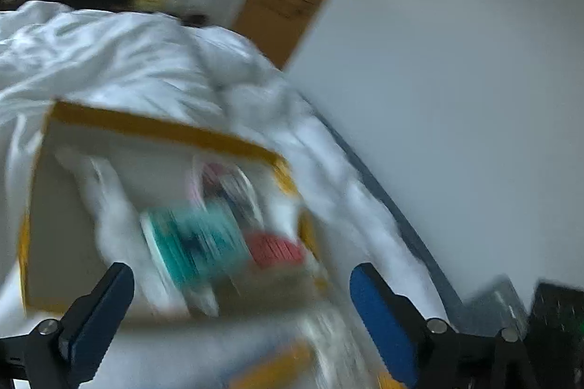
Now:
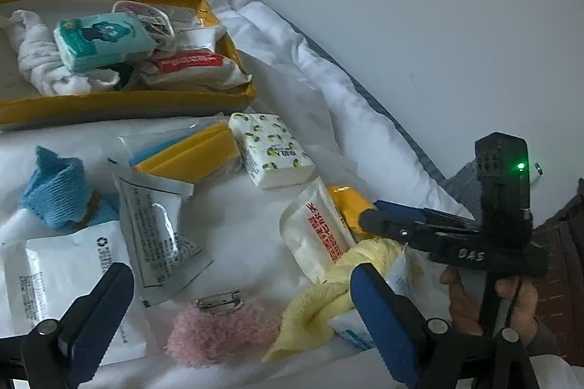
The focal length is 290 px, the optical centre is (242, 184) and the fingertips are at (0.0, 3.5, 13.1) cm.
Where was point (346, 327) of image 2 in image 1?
out of view
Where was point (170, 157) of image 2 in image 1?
[258, 381]
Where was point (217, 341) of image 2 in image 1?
out of view
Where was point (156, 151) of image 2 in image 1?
[244, 372]
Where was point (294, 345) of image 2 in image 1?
out of view
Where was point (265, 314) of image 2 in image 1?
out of view
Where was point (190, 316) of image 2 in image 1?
out of view
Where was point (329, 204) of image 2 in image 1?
out of view
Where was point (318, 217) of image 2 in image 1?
out of view
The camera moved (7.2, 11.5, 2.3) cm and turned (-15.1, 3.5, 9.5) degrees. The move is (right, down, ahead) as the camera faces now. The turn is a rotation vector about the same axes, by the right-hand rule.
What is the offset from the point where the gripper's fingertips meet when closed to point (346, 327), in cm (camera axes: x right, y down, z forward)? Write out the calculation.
Same point in image 1: out of view, so can't triangulate
Estimated depth ≈ 15.6 cm
Right of the camera ≈ 6.5 cm
Down from the camera ≈ 8.9 cm
Offset = (right, down, depth) - fingertips = (6.5, 8.9, 15.6) - (0.0, 3.5, 13.1) = (6.5, 5.4, 2.5) cm
Would closing now pinch that exact spot? no
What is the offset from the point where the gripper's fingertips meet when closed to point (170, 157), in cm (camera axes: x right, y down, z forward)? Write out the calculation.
Same point in image 1: (258, 381)
Lens distortion: too large to triangulate
Estimated depth ≈ 19.9 cm
Right of the camera ≈ -5.1 cm
Down from the camera ≈ -1.9 cm
Offset = (right, down, depth) - fingertips = (-5.1, -1.9, 19.9) - (0.0, 3.5, 13.1) = (-5.1, -5.4, 6.8) cm
Would closing now pinch that exact spot? no
